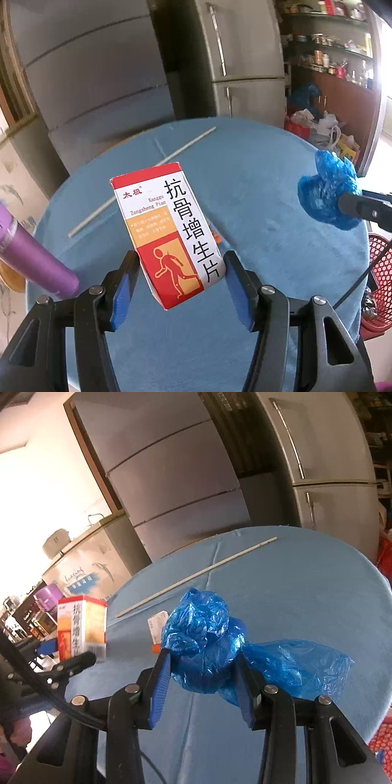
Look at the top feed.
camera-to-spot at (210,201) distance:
0.368 m.
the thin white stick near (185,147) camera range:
0.543 m.
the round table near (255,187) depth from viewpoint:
0.381 m.
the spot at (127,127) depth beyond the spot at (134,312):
0.524 m.
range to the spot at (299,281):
0.222 m.
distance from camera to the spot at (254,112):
0.958 m.
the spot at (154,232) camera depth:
0.095 m.
